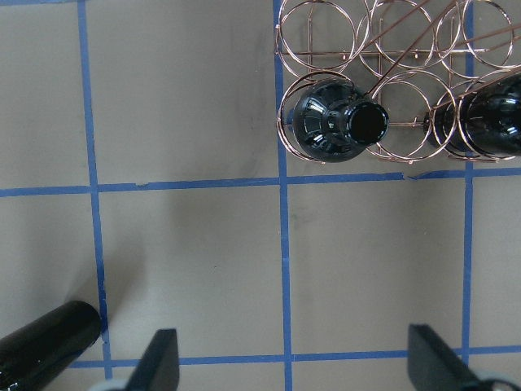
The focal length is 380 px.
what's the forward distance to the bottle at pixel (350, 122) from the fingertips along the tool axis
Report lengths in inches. Approx. 3.0in
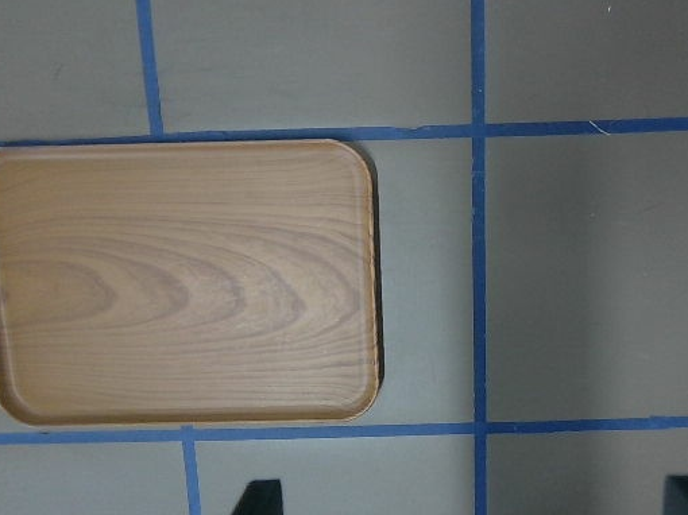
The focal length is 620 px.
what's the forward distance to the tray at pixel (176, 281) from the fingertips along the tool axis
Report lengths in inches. Approx. 13.2in
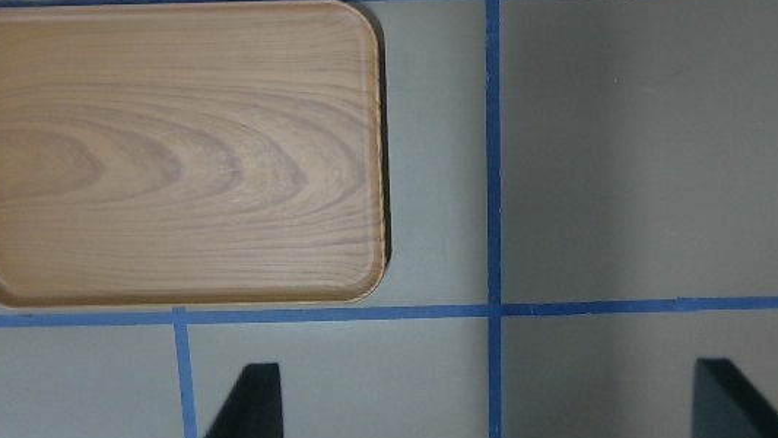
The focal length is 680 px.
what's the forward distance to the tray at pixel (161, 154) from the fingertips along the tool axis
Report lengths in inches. Approx. 13.3in
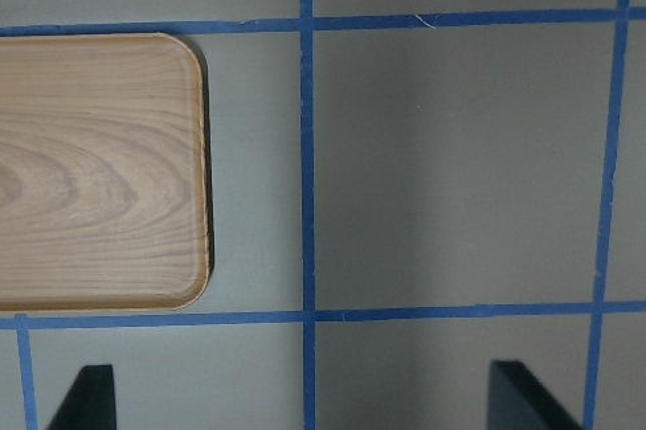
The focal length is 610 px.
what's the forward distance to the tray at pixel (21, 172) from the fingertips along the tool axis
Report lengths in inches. Approx. 13.2in
